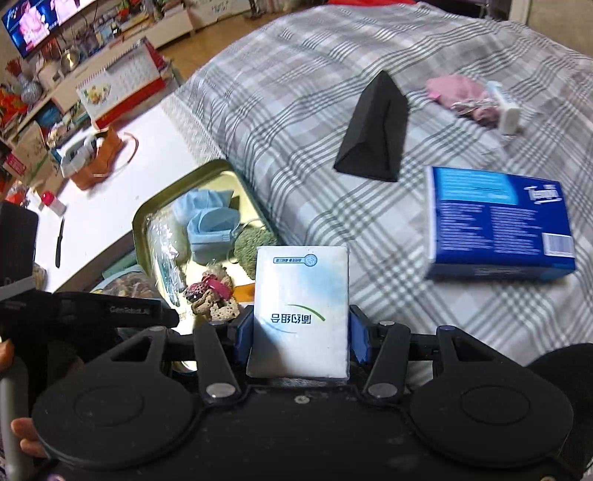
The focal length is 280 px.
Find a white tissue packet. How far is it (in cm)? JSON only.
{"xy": [301, 283], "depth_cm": 12.8}
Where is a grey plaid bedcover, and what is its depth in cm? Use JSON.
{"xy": [277, 99], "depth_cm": 39.9}
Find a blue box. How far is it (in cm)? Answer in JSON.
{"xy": [493, 224], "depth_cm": 19.2}
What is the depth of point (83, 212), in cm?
51.1
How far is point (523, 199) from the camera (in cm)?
19.0
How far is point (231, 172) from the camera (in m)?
0.44
